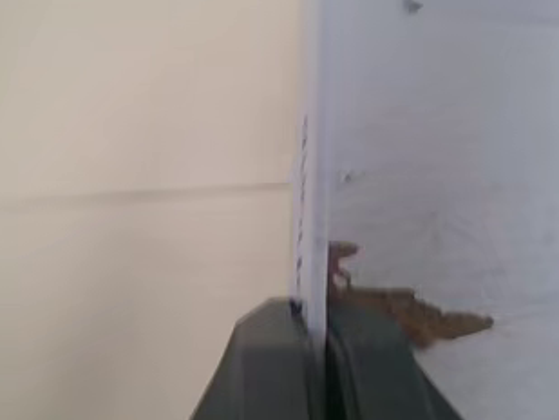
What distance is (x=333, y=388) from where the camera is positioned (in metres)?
0.074

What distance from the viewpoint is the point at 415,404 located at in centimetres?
6.8

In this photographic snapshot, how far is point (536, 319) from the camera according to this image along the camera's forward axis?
0.120 metres

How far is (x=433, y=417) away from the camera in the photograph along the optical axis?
0.067 meters
